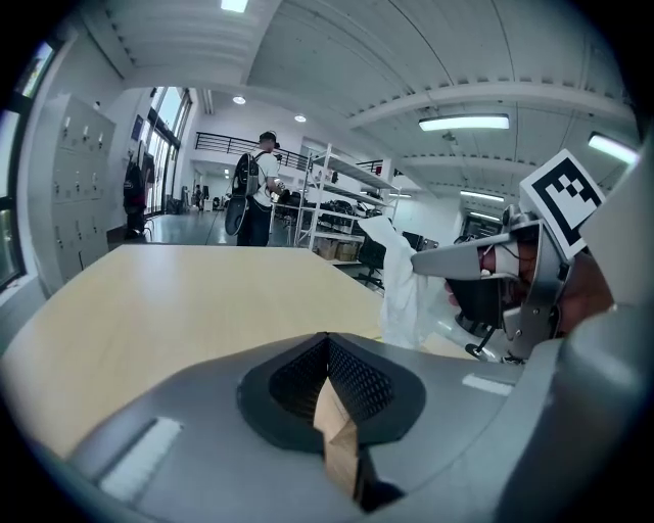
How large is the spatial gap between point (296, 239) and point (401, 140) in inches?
118.69

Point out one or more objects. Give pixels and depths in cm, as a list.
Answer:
- lifted tissue (401, 295): 17.6 cm

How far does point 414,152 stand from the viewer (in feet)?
9.592

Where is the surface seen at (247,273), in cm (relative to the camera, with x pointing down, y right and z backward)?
(4.2, -25.3, -46.7)

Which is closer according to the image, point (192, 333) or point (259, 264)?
point (192, 333)

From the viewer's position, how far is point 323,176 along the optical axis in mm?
2001

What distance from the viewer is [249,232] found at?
1588mm

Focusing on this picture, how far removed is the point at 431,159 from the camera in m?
2.837

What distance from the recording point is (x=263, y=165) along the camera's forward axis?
4.527 feet

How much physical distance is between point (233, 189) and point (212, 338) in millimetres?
1726

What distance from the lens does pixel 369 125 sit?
7.685 feet

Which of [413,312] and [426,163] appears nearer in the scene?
[413,312]

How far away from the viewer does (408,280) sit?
0.568 feet

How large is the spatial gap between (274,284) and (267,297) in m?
0.074

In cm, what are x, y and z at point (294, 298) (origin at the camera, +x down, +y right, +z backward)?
(10.1, -8.2, -39.1)

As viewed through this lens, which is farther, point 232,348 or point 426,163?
point 426,163

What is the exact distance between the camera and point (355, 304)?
0.415 m

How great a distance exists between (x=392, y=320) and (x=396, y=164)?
14.694ft
